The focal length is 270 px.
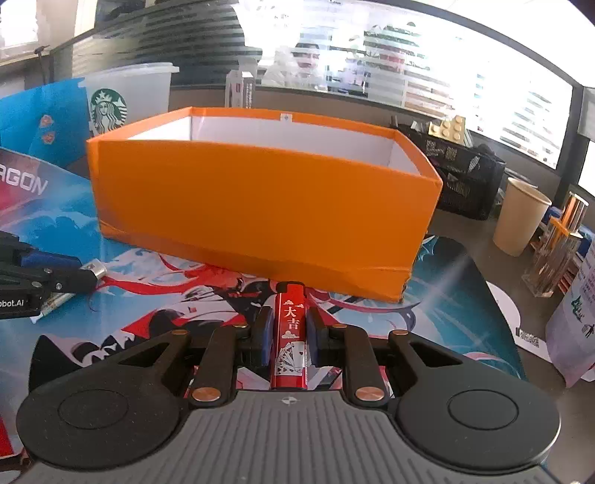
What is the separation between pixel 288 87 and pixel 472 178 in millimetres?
359

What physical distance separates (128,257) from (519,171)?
2.094 feet

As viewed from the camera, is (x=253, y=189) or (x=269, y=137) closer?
(x=253, y=189)

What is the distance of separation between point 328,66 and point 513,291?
0.452m

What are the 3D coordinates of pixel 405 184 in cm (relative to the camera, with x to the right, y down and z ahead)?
(7.0, -3.7, 15.1)

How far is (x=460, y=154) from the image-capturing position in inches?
13.26

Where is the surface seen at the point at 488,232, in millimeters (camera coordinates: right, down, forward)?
(307, -22, 340)

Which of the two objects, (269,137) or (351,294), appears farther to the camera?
(269,137)

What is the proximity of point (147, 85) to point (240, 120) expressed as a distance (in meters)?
0.143

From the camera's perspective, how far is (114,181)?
19.7 centimetres

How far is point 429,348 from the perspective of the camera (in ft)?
0.245

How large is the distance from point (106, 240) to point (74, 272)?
0.298ft

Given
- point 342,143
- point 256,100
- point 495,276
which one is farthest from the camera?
point 256,100

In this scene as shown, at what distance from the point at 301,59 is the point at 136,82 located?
29.4 centimetres

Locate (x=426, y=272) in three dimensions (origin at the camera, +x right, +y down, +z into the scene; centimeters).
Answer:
(13.4, 2.4, 24.1)

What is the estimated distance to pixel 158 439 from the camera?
0.128 ft

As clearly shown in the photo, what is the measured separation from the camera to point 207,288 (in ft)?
0.667

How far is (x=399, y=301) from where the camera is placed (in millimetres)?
206

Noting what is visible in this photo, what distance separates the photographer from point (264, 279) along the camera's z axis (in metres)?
0.217

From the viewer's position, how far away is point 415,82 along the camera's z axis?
0.387 meters

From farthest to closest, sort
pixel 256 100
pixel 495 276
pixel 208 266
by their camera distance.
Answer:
pixel 256 100 > pixel 495 276 > pixel 208 266

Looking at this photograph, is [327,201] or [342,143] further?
[342,143]

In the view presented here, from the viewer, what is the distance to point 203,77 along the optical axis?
0.484 meters
